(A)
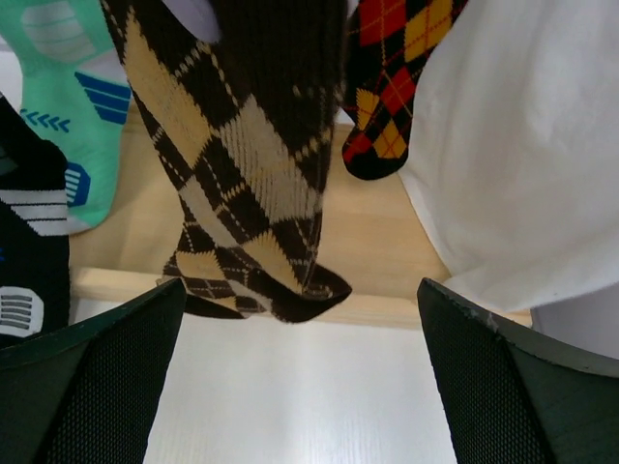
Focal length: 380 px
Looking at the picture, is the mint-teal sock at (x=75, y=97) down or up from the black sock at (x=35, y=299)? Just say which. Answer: up
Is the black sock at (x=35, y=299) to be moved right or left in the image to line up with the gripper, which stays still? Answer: right
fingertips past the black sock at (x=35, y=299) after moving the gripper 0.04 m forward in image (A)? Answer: No
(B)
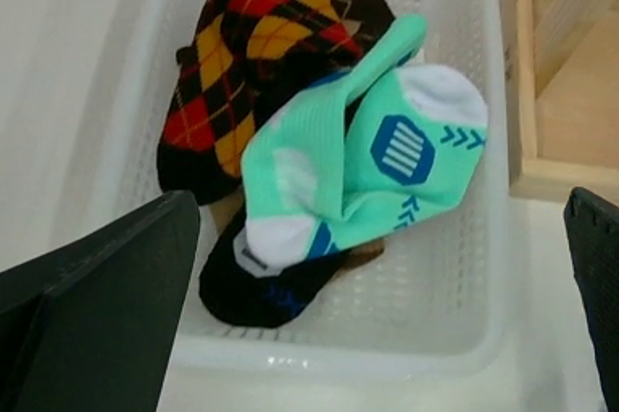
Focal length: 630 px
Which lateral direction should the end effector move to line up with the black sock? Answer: left
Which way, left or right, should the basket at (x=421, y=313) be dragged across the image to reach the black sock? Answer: left
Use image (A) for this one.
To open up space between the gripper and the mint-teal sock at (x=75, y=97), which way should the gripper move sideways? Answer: right
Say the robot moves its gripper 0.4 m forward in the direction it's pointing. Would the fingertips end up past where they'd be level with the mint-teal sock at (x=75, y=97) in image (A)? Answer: Yes
